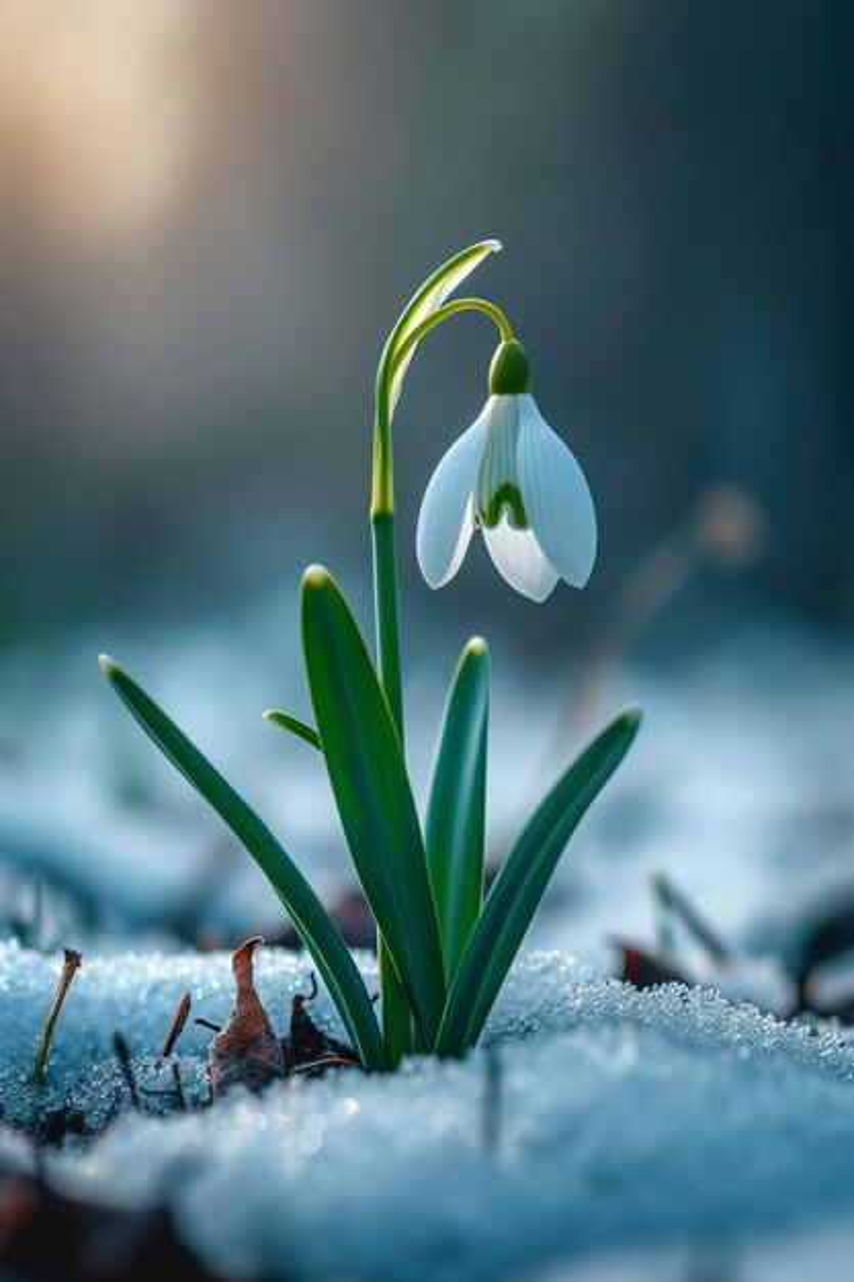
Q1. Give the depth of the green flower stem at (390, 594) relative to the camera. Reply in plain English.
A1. It's roughly 0.326m from the lens.

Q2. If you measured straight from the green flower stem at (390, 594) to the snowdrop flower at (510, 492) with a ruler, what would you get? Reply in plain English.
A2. ~0.023m

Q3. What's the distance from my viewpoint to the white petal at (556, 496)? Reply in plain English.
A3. It's roughly 0.317m from the lens.

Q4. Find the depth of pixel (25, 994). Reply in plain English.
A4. Its depth is about 0.356m.

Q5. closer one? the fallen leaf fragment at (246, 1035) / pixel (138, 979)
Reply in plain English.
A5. Pretty sure it's the fallen leaf fragment at (246, 1035).

